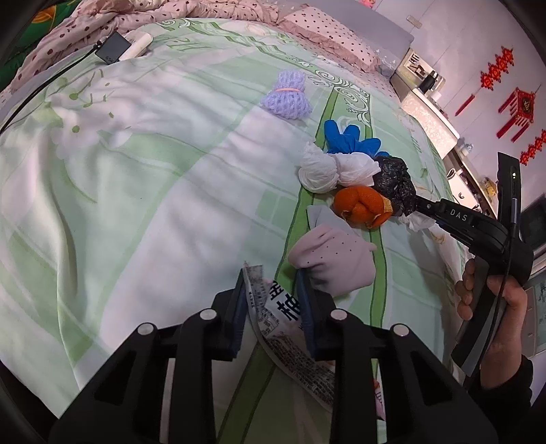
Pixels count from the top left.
Prompt: Looking at this photo, what's the depth of the printed paper wrapper at x=290, y=328? Give it in centimetres. Reply in plain English.
Response: Around 10.9 cm.

Prompt: how far is the surface at x=169, y=143 from the pale pink cloth wad at x=332, y=263 in real life
Give it in centimetres. Reply in plain English.
Response: About 16.7 cm apart.

Prompt: how far away is the bedsheet at x=136, y=204 from the camera in this shot
Give it in centimetres. Reply in plain English.
Response: About 12.3 cm from the camera.

